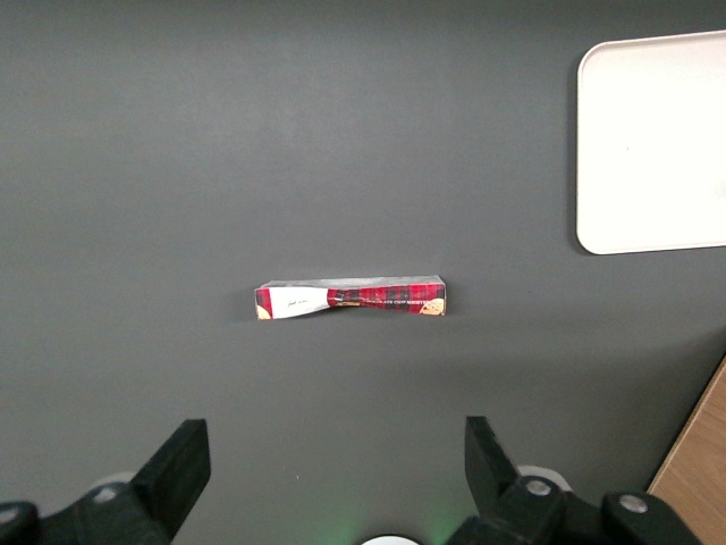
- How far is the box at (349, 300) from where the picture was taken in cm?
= 53.2
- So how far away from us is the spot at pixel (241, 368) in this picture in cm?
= 63.9
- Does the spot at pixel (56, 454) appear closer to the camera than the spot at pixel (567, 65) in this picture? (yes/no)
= No.
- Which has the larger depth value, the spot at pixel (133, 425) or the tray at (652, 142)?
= spot at pixel (133, 425)
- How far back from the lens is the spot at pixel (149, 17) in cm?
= 55.9
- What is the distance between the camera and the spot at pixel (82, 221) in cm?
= 60.6
